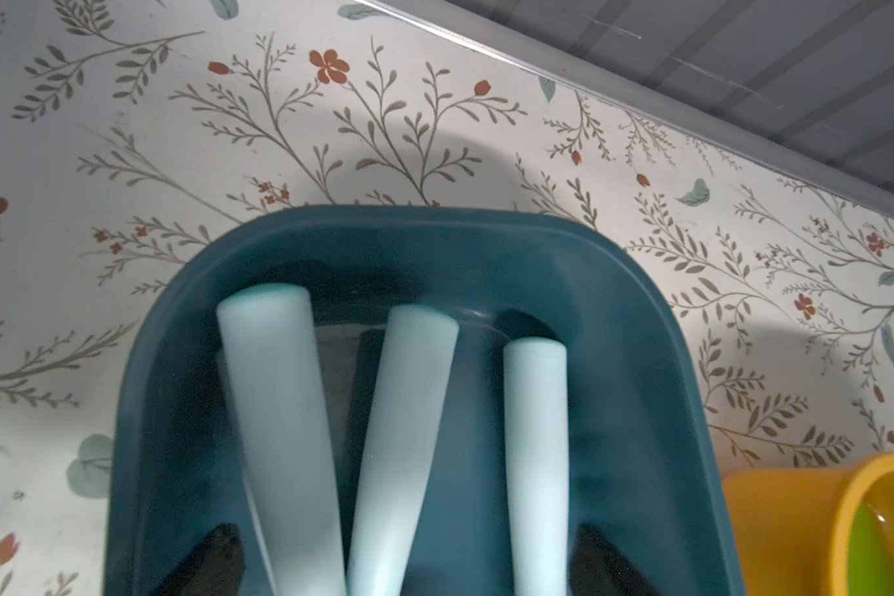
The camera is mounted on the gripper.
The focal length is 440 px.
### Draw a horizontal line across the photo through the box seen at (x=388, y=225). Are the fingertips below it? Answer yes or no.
Yes

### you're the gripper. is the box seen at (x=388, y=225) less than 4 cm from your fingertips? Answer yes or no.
No

